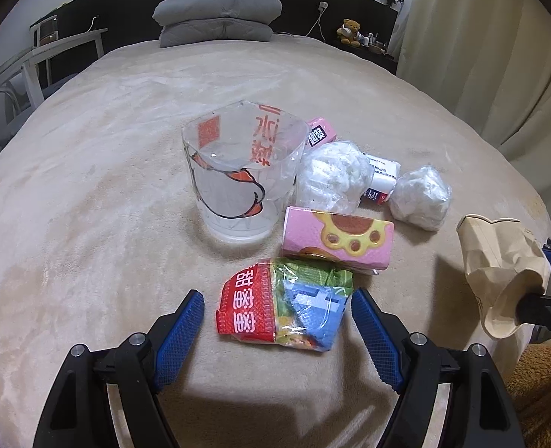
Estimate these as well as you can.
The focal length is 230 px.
* **beige bed position in the image:** (x=90, y=209)
* **pink paw-print carton (x, y):** (x=337, y=238)
* **pixel of the pink box:** (x=320, y=133)
